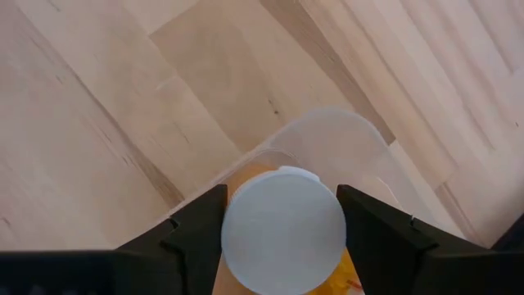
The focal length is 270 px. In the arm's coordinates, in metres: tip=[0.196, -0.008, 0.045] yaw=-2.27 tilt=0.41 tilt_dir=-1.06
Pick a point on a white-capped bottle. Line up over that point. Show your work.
White-capped bottle: at (284, 228)
Going straight down, the gripper lands at: (285, 194)
Gap right in the picture: about -0.006 m
Gap up in the picture: about -0.007 m
Picture right, in the arm's axes = (cos(yaw), sin(yaw)) = (cos(-2.27), sin(-2.27)) = (-0.644, -0.765)
Picture up, in the arm's axes = (-sin(yaw), cos(yaw)) = (0.765, -0.644)
Move = gap right * picture right + gap up * picture up = -0.006 * (-0.644, -0.765) + (-0.007) * (0.765, -0.644) = (-0.001, 0.009) m
New position = tip + move = (0.196, -0.008) + (-0.001, 0.009) = (0.195, 0.001) m
Length of the move = sqrt((-0.001)^2 + 0.009^2) = 0.009 m
Lined up already (within 0.02 m)? 0.009 < 0.02, so yes
